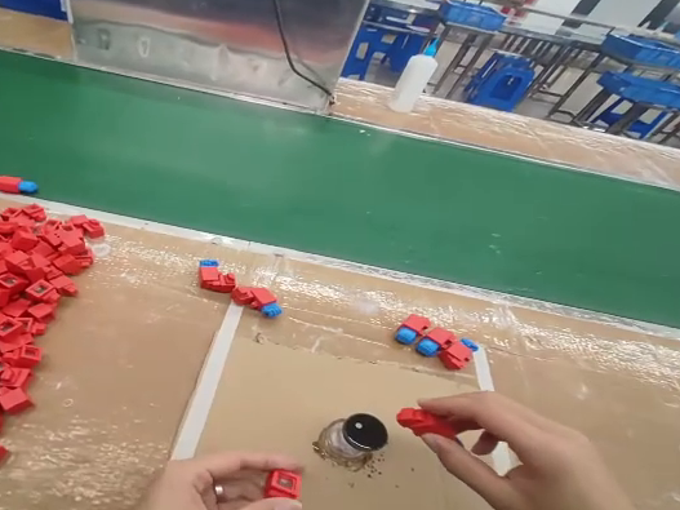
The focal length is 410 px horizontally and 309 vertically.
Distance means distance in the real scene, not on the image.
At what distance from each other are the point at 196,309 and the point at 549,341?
419 millimetres

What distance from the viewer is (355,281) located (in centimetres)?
52.3

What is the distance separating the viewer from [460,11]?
306.6cm

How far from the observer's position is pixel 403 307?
0.514 meters

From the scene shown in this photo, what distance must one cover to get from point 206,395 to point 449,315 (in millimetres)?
314

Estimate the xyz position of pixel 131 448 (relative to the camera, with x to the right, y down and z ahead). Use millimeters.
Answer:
(-159, 197, 283)

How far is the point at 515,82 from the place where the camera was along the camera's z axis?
4.022 metres

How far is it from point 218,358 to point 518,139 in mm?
1118

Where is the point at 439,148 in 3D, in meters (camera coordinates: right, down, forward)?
(0.209, -0.314, 1.006)

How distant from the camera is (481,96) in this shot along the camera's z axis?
12.257ft

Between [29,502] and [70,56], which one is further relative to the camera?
[70,56]

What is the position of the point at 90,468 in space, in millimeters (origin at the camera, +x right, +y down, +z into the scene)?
(-181, 207, 263)

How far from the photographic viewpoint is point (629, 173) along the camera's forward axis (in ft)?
4.021

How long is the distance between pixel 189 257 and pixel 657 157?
1448 mm

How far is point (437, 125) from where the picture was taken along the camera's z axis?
1112 millimetres

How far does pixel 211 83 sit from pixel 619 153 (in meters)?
1.118

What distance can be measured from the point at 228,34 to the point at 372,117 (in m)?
0.405

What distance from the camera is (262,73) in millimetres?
915

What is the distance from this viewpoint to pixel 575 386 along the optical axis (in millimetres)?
500
